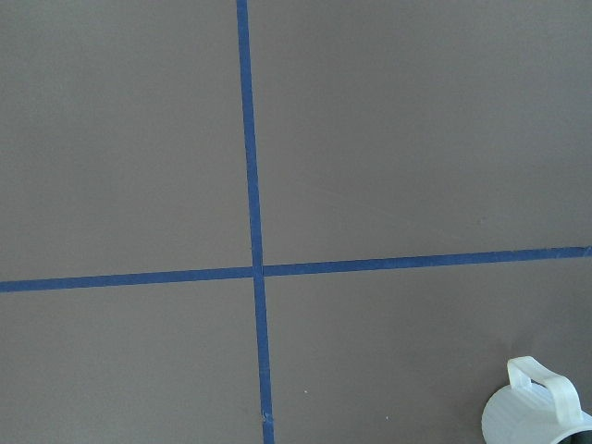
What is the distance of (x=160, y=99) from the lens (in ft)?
1.32

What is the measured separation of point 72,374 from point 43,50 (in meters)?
0.31

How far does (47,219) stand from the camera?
404 millimetres

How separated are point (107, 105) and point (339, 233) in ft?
0.81

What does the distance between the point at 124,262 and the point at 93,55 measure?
0.648 feet

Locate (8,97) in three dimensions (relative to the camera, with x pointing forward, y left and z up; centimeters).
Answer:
(40.6, 27.3, 12.0)

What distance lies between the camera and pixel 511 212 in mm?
397

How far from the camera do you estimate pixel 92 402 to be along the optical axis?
40.2 centimetres

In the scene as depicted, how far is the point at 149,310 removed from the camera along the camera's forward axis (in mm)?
402

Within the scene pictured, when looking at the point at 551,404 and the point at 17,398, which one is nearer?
the point at 551,404

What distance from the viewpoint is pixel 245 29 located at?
1.320 feet

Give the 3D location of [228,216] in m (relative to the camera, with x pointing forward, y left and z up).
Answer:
(0.401, 0.063, 0.007)

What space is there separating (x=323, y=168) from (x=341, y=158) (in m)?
0.02

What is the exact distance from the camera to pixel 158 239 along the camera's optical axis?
0.40 metres

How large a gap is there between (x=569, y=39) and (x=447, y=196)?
0.19 m

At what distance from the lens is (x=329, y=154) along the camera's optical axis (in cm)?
40.0

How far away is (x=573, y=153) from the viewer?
1.301ft

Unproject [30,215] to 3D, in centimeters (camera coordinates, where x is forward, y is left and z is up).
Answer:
(40.4, 25.0, 0.8)

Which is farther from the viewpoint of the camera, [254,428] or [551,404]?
[254,428]

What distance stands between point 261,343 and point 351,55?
280 mm

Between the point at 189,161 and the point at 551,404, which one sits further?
the point at 189,161
